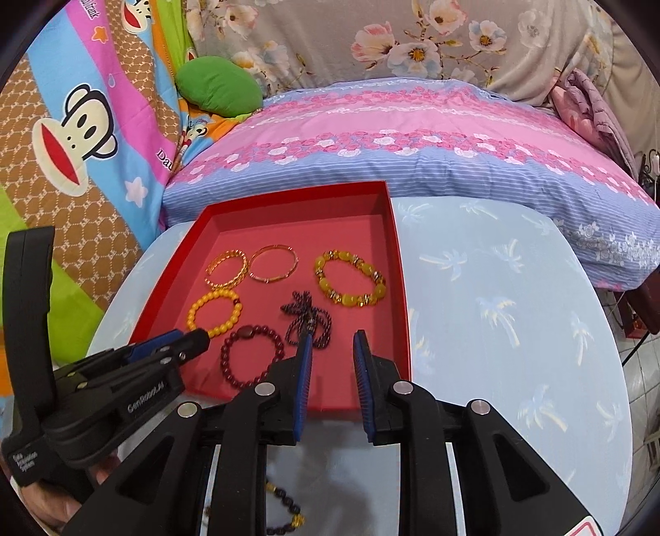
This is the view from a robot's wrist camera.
Operator: Give me the range from the camera to the spot at pixel (529, 262).
Robot: It's roughly 21.9 cm from the lens.
Operator: Give me the range from the camera to the spot at pixel (344, 83).
Robot: It's roughly 83.2 cm from the lens.
Operator: Give me the range from the camera to the spot at pixel (448, 415).
Robot: It's roughly 6.7 cm from the lens.
